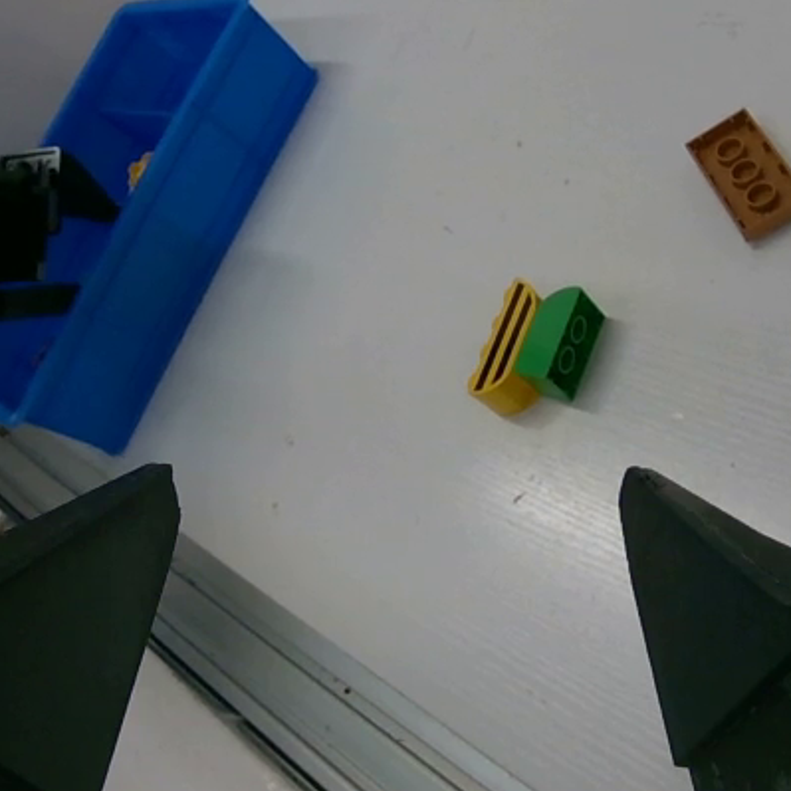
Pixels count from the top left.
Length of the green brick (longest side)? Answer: 0.05 metres.
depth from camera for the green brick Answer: 0.36 metres.
